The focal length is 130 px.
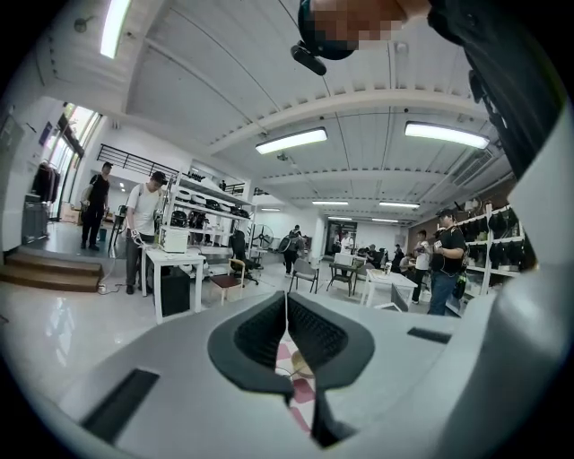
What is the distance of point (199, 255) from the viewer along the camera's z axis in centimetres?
144.0

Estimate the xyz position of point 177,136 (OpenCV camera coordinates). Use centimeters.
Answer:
(-215.1, -179.7, 191.4)

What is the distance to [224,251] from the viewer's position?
285.4 cm

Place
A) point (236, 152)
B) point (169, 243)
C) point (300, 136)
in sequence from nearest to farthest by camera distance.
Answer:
point (169, 243) → point (300, 136) → point (236, 152)

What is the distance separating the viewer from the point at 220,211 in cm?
259.3

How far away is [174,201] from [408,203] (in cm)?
556.4

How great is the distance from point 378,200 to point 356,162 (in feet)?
8.290

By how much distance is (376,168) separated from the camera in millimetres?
2563

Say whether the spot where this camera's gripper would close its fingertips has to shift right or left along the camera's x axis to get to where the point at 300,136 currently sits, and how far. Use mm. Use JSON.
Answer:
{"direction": "right", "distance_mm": 188}

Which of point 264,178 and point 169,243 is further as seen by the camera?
point 264,178

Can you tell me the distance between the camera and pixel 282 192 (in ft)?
16.070

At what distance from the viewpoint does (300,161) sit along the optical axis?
116.35 inches

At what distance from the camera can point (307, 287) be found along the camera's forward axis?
118.37 inches

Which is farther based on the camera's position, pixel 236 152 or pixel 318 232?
pixel 318 232

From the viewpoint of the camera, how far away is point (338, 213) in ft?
15.979

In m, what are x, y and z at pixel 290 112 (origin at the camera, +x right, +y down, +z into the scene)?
(0.049, -1.535, 1.471)

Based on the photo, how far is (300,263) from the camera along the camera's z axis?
96.92 inches

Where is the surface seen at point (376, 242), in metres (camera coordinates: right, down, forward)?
(3.654, 0.605, 4.885)

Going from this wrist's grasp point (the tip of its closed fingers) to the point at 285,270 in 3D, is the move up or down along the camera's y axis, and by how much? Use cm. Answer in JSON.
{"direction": "down", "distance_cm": 141.1}

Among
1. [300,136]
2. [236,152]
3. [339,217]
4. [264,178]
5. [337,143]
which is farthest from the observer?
[339,217]

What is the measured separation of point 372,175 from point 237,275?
389.1 cm

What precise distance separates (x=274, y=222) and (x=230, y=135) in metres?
3.791

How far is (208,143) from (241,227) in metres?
2.210

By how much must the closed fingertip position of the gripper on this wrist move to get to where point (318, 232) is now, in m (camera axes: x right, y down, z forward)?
(1.180, 0.128, 4.744)

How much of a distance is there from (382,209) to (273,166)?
4.197 m

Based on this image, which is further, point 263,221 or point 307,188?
point 263,221

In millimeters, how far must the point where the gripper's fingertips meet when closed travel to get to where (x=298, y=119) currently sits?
2034
